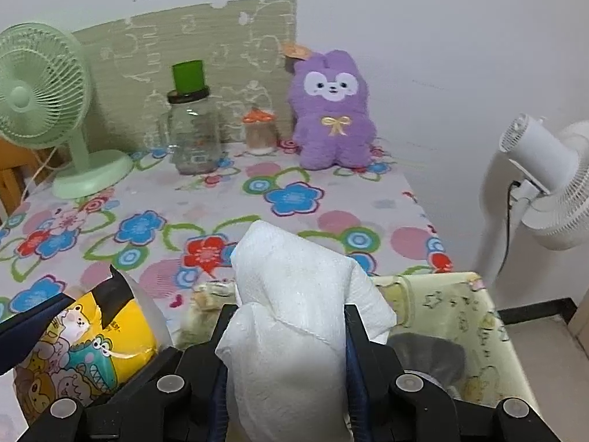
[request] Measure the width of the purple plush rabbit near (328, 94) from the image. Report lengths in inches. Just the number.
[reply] 4.8
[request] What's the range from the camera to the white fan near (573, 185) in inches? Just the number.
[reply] 20.1
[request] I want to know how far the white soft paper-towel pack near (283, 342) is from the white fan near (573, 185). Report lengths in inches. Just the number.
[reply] 27.1
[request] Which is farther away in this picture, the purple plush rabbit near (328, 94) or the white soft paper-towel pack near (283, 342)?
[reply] purple plush rabbit
